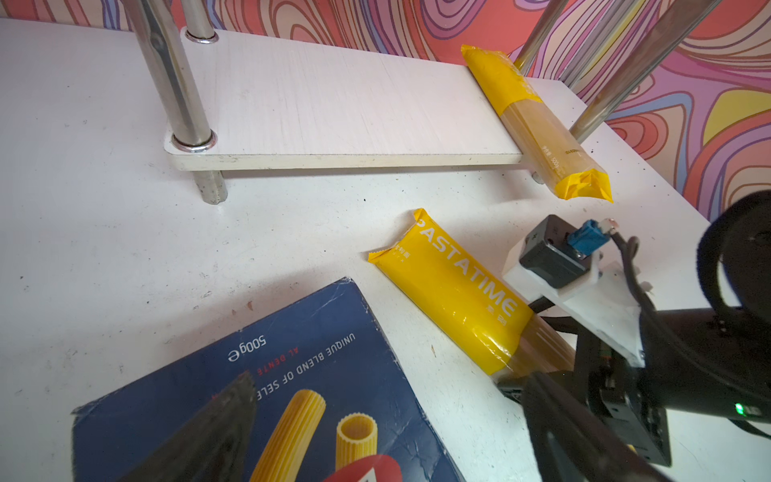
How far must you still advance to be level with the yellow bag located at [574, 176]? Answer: 22.5 centimeters.
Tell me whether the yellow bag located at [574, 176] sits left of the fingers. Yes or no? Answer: No.
